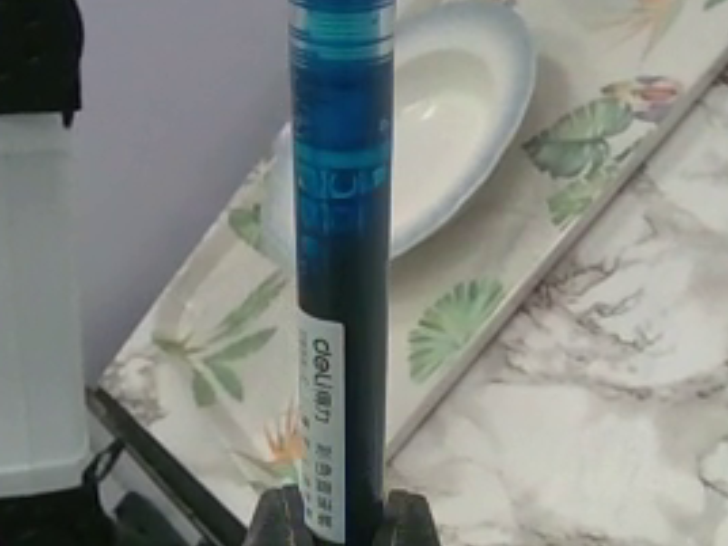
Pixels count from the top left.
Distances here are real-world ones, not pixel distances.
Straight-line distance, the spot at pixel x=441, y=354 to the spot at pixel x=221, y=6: 401 mm.
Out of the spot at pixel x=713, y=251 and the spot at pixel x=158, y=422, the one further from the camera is the spot at pixel x=158, y=422.
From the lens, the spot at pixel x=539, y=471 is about 499 mm away.
